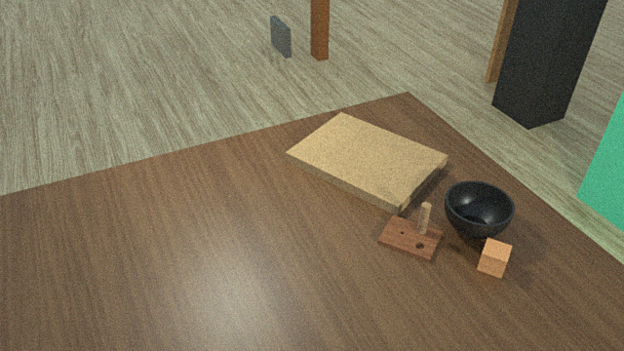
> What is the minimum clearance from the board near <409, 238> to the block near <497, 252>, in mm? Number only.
67
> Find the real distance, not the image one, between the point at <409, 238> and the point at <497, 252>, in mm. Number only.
130
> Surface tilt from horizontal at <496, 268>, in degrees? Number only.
90
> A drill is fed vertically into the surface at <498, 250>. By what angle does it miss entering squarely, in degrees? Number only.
0
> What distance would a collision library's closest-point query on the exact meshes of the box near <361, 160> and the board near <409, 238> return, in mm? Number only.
7
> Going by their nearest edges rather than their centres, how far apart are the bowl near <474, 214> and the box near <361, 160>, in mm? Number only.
60
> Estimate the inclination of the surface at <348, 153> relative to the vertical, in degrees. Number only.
90
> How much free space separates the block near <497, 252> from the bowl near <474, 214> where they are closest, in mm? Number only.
6
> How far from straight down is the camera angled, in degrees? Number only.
51
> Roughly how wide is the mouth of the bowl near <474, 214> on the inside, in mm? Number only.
96
